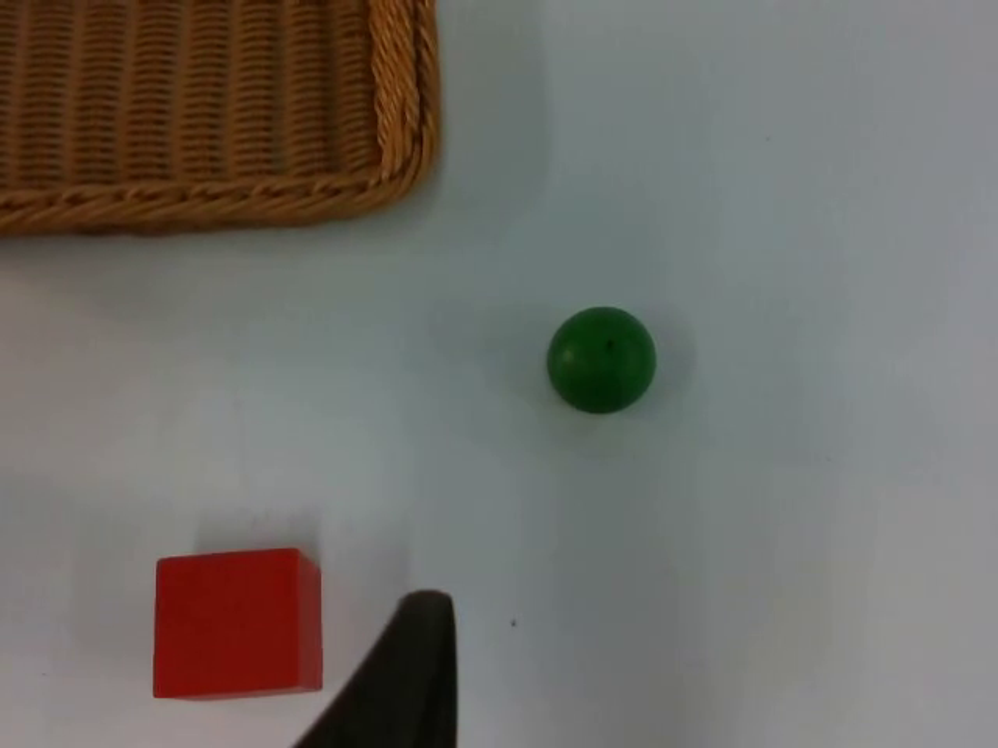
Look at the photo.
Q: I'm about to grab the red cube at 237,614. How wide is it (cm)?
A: The red cube at 237,614 is roughly 6.1 cm across.
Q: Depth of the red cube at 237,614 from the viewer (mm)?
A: The red cube at 237,614 has a depth from the camera of 330 mm.
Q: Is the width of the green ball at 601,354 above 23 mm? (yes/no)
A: yes
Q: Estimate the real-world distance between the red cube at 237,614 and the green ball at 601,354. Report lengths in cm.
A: A string stretched from the red cube at 237,614 to the green ball at 601,354 would measure 16.8 cm.
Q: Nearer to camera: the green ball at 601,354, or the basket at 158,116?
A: Between the green ball at 601,354 and the basket at 158,116, the one more in the foreground is the green ball.
